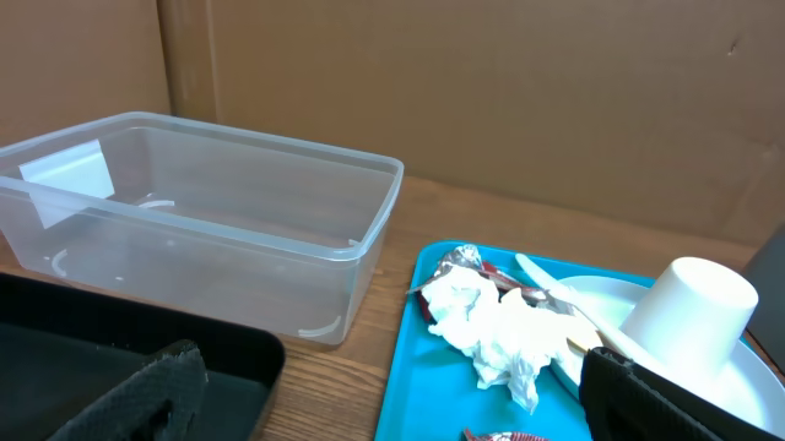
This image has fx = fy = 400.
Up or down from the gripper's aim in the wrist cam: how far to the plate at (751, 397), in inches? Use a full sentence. For the arm to point straight at the plate at (751, 397), its up/down shift in the gripper's own frame is 7.4 inches down.
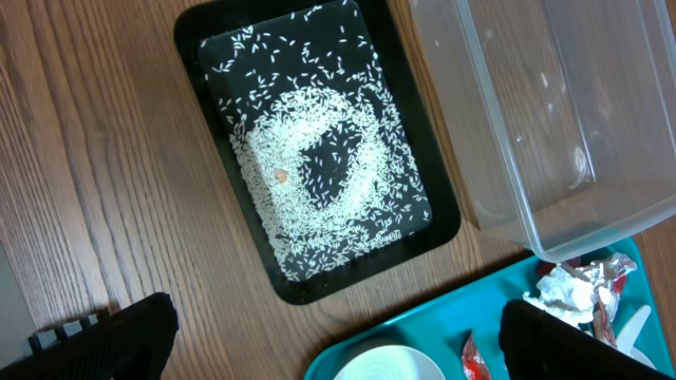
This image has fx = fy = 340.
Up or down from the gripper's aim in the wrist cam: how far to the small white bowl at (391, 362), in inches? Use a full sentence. For the arm to point straight at the small white bowl at (391, 362), its up/down shift in the gripper's own frame is 9.6 inches down.
